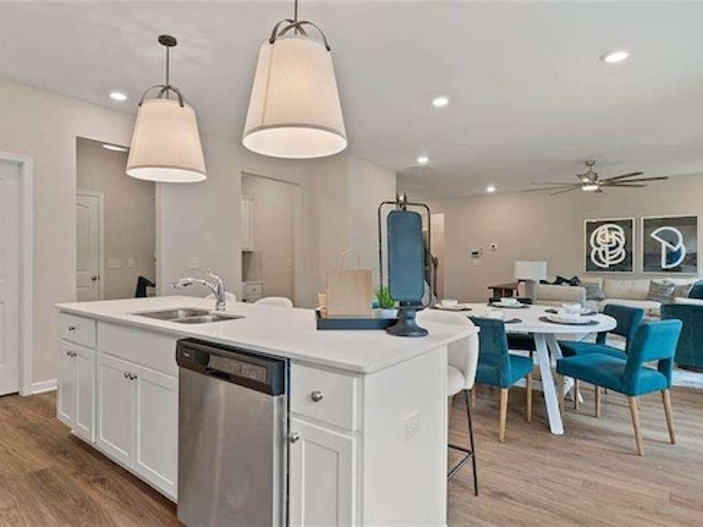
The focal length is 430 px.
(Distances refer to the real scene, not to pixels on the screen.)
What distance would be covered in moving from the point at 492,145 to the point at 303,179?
260cm

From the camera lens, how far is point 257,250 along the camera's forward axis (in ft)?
23.2

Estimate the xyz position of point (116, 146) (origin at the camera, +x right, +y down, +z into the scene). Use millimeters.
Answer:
(-2332, -1157, 4034)

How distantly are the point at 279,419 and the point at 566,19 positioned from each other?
2821mm

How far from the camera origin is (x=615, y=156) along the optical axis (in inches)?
241

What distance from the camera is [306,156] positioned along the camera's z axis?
6.63ft

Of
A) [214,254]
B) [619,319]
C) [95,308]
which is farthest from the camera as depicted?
[214,254]

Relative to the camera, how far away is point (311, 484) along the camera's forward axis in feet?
4.60

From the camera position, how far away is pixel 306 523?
142cm

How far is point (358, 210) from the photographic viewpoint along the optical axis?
6135 millimetres

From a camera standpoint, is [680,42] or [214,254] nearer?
[680,42]

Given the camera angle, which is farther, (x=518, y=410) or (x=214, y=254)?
(x=214, y=254)

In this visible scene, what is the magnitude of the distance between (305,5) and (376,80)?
1170 mm

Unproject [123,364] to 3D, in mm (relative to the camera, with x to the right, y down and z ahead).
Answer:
(-1172, 518, 2095)

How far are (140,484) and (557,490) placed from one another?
218 cm

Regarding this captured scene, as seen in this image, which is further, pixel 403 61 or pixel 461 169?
pixel 461 169

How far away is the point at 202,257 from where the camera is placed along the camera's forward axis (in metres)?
4.73

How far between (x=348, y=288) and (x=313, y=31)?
179 cm

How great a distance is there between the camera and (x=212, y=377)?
5.38 feet

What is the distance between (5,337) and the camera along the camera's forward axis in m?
3.34

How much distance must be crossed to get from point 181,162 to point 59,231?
210cm

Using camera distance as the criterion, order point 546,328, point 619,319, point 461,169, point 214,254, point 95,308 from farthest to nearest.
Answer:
1. point 461,169
2. point 214,254
3. point 619,319
4. point 546,328
5. point 95,308

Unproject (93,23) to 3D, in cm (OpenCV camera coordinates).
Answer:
(-162, -150, 254)
